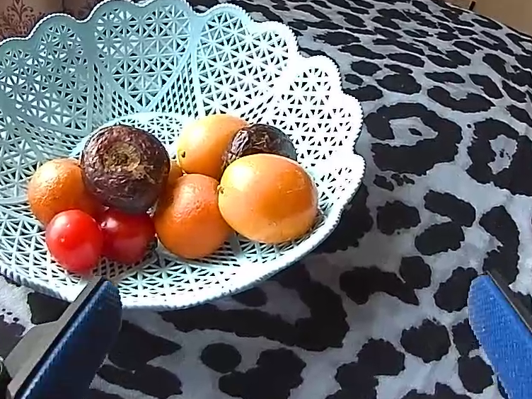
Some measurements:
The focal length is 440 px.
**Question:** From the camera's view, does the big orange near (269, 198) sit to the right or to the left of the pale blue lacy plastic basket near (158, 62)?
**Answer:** right

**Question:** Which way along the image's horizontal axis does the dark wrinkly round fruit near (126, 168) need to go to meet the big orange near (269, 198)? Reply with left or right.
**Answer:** right

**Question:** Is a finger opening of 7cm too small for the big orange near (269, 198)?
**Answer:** no

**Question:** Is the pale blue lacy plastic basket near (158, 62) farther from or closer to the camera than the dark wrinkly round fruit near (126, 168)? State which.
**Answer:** farther

